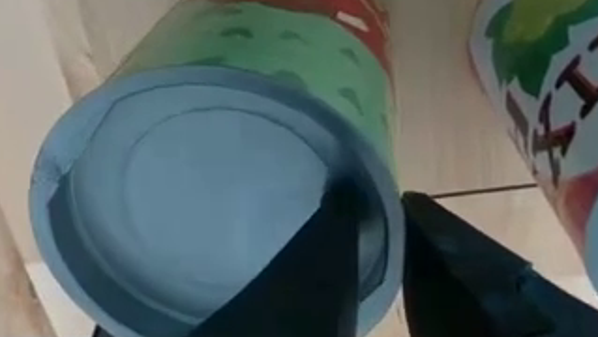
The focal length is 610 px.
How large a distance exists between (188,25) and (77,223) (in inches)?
1.71

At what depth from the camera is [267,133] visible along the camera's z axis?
0.110 meters

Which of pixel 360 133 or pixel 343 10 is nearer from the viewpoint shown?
pixel 360 133

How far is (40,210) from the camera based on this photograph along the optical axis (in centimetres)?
10.9

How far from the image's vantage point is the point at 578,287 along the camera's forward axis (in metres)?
0.295

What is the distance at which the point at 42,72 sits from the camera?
0.736ft

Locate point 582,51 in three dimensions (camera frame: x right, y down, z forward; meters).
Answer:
(0.060, -0.025, 0.123)

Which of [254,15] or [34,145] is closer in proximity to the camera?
[254,15]

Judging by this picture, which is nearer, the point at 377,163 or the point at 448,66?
the point at 377,163

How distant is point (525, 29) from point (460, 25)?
0.229 ft

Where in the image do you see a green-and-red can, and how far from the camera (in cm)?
(207, 191), 11.8 cm

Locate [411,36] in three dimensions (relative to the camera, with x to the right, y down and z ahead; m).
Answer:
(0.042, -0.049, 0.220)

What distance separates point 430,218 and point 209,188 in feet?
0.145

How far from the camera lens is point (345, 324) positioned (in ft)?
0.232

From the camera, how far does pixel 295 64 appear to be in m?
0.103

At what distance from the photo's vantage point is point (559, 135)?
121 mm

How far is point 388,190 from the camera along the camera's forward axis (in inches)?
3.93

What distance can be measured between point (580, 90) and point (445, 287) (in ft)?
0.197
